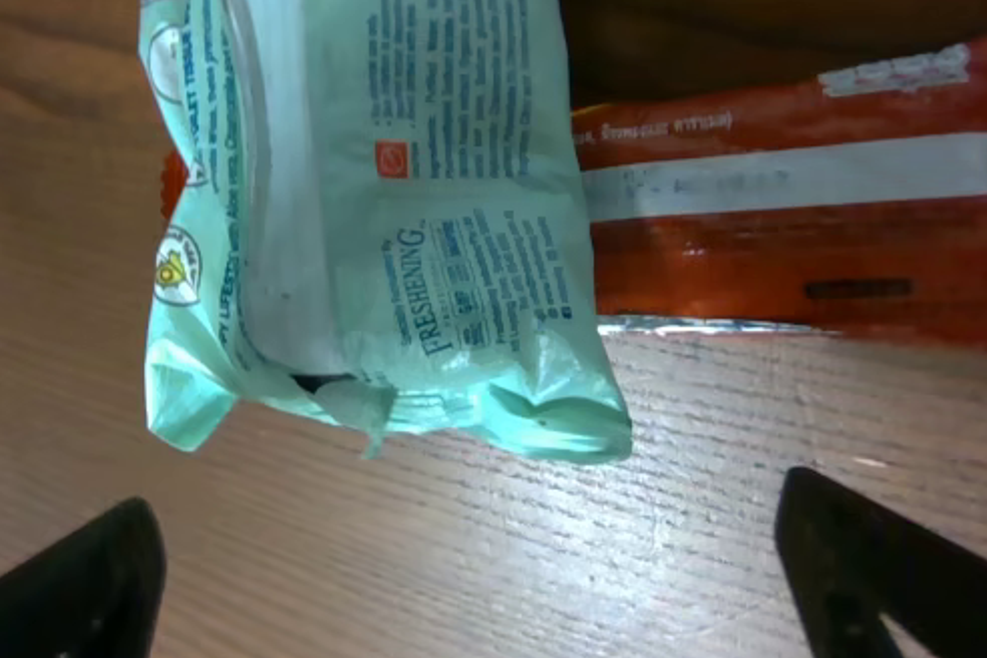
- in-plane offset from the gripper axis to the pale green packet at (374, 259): Left 10 mm, then up 39 mm
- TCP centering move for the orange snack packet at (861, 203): Right 61 mm, then up 45 mm
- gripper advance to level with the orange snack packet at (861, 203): 23 mm
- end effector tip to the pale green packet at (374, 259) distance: 43 mm
